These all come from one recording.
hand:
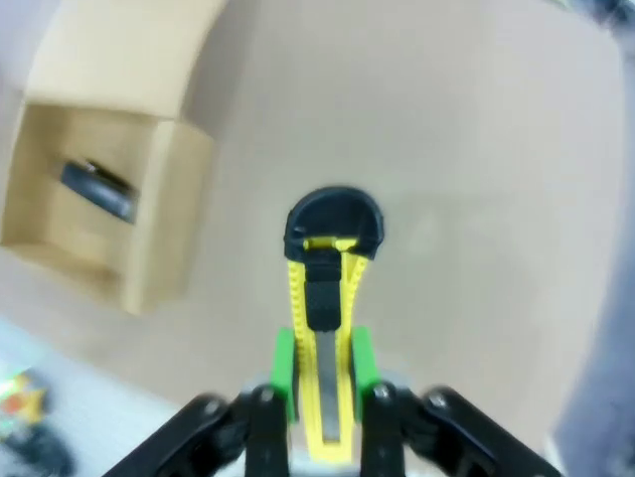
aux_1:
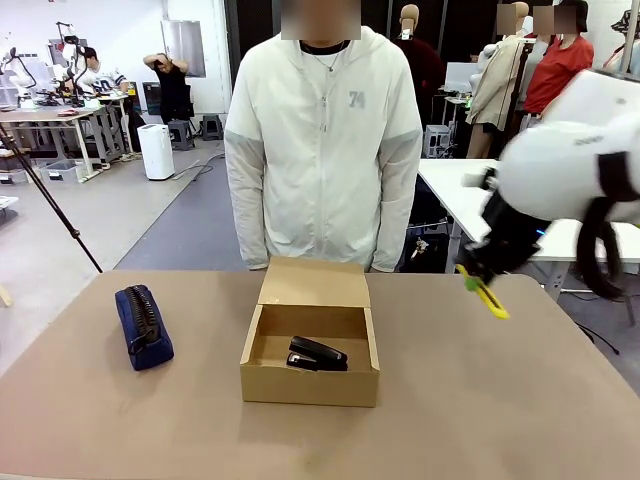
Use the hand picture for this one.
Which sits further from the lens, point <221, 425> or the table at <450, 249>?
the table at <450, 249>
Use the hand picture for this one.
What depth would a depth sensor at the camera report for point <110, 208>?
around 346 mm
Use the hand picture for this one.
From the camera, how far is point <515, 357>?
around 354 mm
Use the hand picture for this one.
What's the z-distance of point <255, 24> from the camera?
around 359 mm
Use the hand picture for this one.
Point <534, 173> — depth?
around 341 mm
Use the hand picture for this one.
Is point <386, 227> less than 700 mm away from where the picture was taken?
yes
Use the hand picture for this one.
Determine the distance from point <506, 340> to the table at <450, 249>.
around 124 mm
